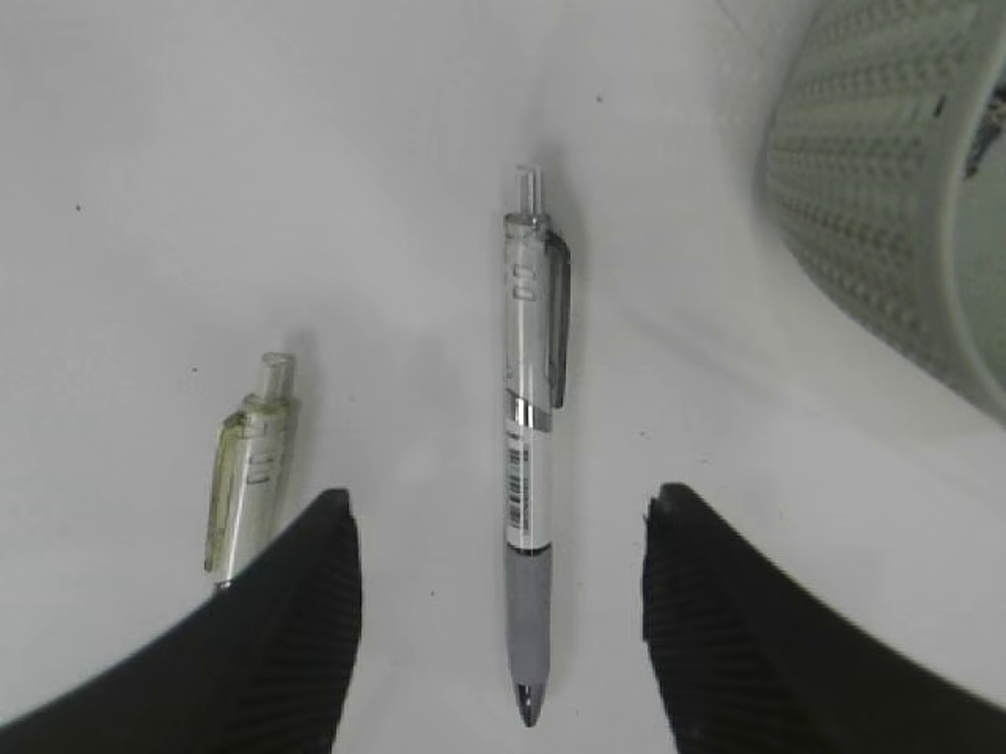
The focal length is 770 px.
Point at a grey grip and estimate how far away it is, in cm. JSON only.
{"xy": [528, 614], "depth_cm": 20.0}
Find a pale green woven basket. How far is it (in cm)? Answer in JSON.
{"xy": [881, 189], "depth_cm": 10.9}
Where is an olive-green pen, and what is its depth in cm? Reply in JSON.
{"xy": [249, 473], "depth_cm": 18.4}
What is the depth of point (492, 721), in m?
0.22
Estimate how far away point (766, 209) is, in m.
0.19
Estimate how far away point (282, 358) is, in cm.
18.5
